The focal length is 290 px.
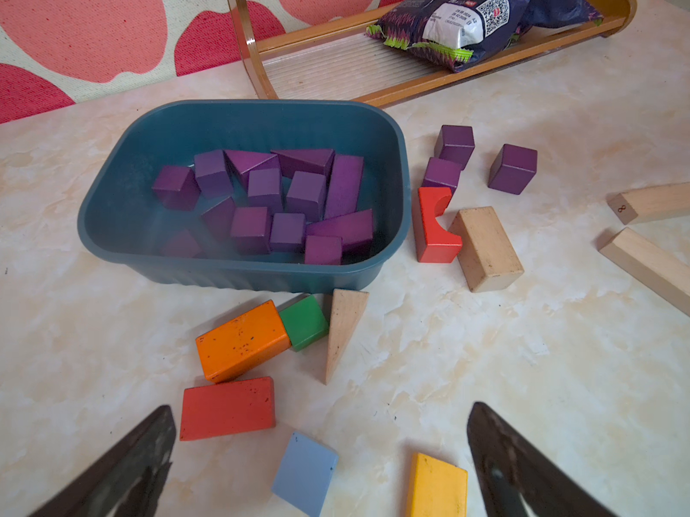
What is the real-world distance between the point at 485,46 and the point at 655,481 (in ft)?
1.221

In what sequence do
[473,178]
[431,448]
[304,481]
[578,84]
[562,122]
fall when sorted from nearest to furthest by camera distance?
[304,481], [431,448], [473,178], [562,122], [578,84]

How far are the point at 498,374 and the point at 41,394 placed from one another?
33.6 centimetres

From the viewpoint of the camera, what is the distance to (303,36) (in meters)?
0.402

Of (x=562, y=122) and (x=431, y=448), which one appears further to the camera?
(x=562, y=122)

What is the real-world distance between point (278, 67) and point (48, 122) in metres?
0.312

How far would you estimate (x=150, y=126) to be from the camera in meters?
0.249

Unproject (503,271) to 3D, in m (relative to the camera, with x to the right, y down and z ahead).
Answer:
(0.115, 0.009, 0.226)

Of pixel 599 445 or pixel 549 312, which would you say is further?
pixel 549 312

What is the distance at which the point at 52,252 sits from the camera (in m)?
0.252

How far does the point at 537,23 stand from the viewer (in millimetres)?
360

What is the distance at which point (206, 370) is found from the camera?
186 millimetres

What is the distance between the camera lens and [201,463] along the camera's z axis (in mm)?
185

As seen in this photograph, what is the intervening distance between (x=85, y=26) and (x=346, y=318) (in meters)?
0.485

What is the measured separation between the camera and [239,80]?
0.385m

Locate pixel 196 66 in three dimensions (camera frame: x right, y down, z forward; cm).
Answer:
(-23.2, -27.9, 42.4)

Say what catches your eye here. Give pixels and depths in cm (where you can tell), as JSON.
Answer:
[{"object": "purple bricks", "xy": [513, 169], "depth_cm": 27.8}, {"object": "storage bin", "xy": [250, 276]}]

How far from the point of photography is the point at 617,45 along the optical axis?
0.429 meters
